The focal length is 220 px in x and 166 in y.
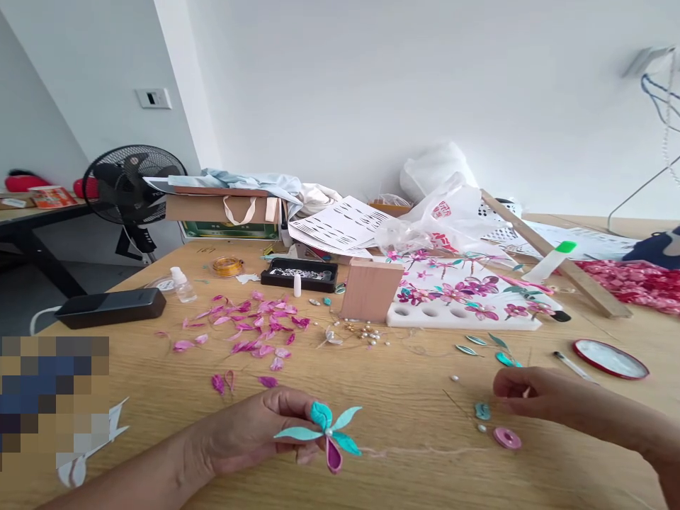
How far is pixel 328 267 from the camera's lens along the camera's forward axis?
1.813ft

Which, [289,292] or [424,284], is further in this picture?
[424,284]

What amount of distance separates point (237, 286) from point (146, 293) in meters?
0.159

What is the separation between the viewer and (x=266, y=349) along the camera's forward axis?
31.7 centimetres

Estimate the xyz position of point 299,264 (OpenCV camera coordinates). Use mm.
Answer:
(-106, 33, 546)

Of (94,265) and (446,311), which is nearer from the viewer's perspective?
(446,311)

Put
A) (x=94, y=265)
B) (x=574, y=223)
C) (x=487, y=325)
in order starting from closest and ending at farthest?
1. (x=487, y=325)
2. (x=574, y=223)
3. (x=94, y=265)

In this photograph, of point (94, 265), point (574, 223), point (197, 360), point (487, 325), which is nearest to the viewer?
point (197, 360)

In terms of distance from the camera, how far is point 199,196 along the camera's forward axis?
0.544 metres

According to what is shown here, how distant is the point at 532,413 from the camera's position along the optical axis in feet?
0.843

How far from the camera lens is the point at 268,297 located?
0.423 metres

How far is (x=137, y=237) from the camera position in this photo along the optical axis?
0.947 meters

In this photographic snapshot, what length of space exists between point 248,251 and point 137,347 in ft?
1.232

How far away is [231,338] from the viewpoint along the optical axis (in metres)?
0.328

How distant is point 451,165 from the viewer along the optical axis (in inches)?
36.16

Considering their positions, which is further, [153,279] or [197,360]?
[153,279]

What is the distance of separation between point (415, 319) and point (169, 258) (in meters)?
0.616

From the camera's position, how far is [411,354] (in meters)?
0.352

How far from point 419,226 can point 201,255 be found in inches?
23.84

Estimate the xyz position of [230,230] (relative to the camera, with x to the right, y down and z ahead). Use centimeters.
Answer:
(-35.1, -10.3, 66.2)

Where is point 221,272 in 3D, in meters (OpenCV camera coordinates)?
(-0.276, 0.054, 0.480)

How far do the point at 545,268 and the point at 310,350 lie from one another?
589 millimetres

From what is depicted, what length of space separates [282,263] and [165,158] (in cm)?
78.7
